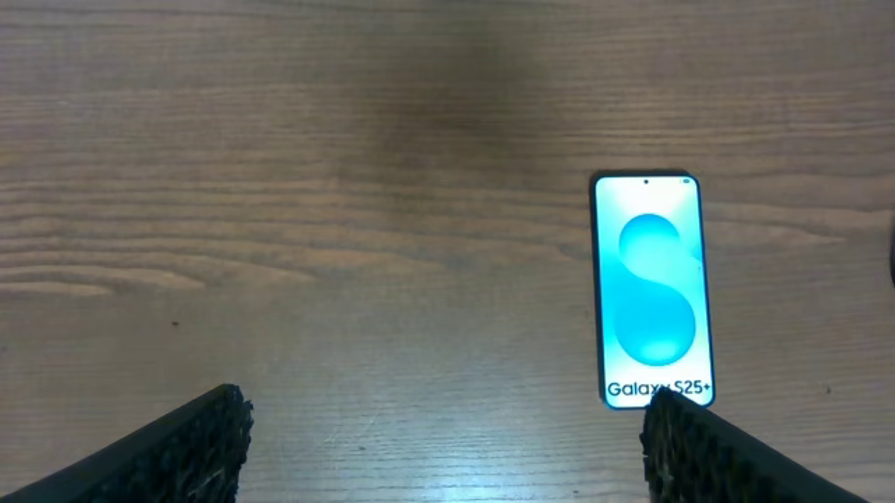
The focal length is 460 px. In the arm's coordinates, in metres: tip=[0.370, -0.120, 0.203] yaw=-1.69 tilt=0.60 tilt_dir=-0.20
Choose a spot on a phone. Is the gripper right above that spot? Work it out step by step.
Phone: at (650, 280)
Where the gripper would land: (430, 348)
Error right in the image ≈ 0.146 m
Error up in the image ≈ 0.048 m
Image right, in the arm's axes = (cos(yaw), sin(yaw)) = (cos(-1.69), sin(-1.69)) = (-0.119, -0.993)
Image up, in the arm's axes = (-sin(yaw), cos(yaw)) = (0.993, -0.119)
Move = error right × image right + error up × image up = 0.146 × (-0.119, -0.993) + 0.048 × (0.993, -0.119) = (0.030, -0.151) m
New position = tip + move = (0.370, -0.120) + (0.030, -0.151) = (0.400, -0.271) m
Length of the move = √(0.030² + (-0.151)²) = 0.154 m
Lined up (within 0.02 m)? 0.154 ≥ 0.02, so no
